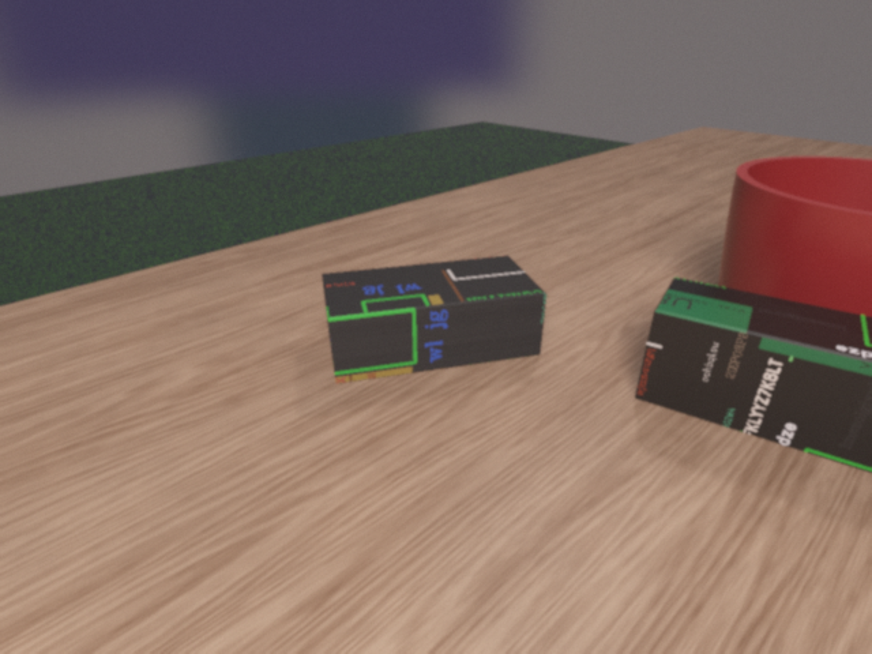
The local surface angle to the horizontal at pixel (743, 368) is 90 degrees.
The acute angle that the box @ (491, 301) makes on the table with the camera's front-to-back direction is 76 degrees.
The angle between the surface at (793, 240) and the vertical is 5 degrees.
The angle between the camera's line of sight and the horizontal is 29 degrees.
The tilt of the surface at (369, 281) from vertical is 90 degrees.
